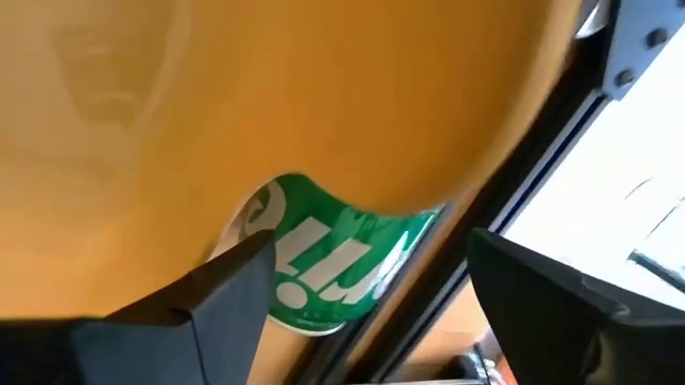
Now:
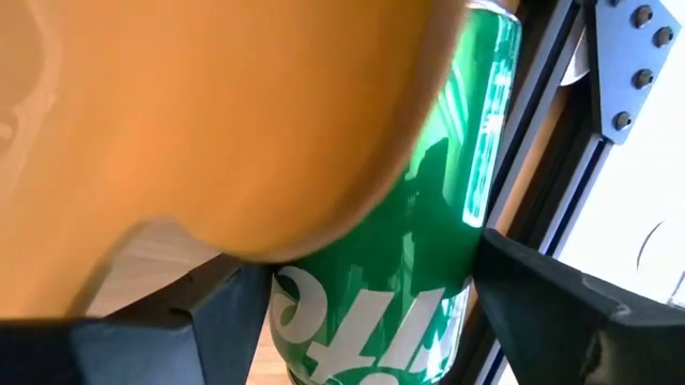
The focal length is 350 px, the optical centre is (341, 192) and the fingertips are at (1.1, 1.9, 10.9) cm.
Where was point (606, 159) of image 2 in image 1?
[599, 114]
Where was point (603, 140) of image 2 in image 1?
[601, 96]
